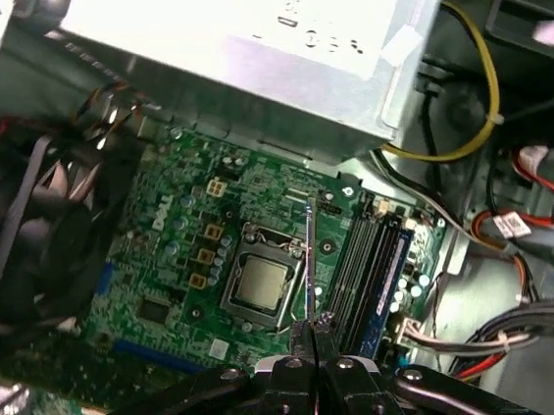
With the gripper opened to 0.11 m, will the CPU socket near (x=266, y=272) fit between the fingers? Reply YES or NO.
YES.
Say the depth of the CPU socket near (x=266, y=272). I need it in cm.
Depth: 27.7 cm.
